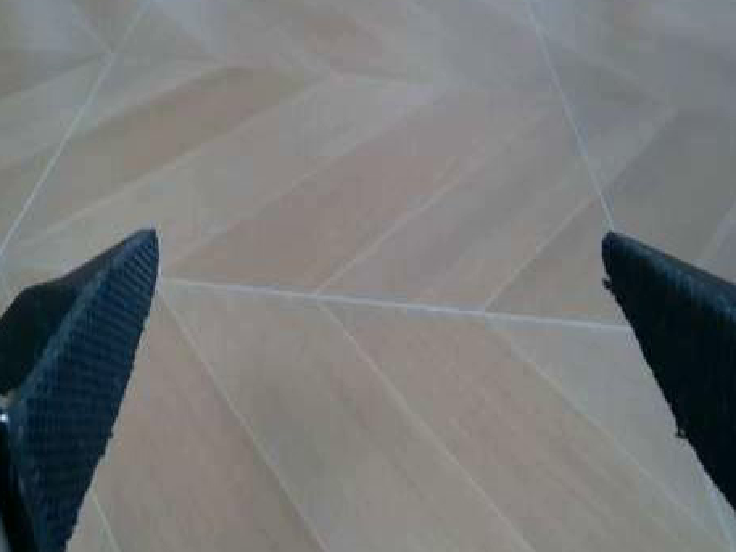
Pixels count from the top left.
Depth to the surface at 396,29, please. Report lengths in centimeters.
Approximately 102.1 cm.

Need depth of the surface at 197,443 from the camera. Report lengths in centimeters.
Approximately 51.3 cm.

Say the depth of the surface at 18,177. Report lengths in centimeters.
Approximately 69.4 cm.

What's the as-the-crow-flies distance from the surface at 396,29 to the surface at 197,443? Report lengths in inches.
Approximately 29.2 in.

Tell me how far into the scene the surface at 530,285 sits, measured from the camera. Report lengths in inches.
Approximately 26.7 in.

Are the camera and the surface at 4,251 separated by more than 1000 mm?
No.

